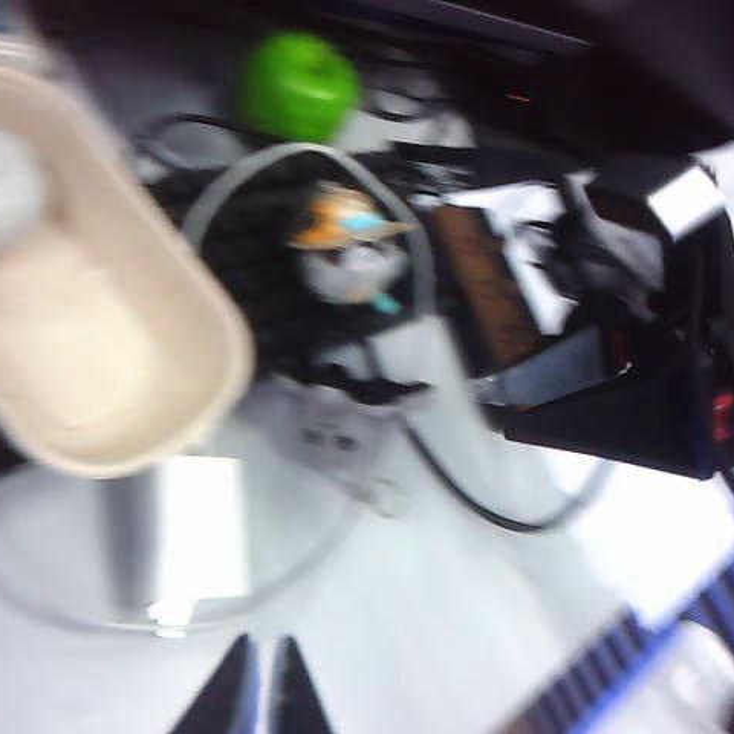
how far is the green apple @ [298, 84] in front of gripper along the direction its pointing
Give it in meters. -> approx. 0.440 m
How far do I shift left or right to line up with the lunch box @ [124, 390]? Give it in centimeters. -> left: 9.4 cm
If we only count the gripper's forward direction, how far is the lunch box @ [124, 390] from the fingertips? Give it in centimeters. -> approx. 22.1 cm
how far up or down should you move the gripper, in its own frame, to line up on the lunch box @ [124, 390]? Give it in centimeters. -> down: 9.2 cm
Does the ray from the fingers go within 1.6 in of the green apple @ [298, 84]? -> yes
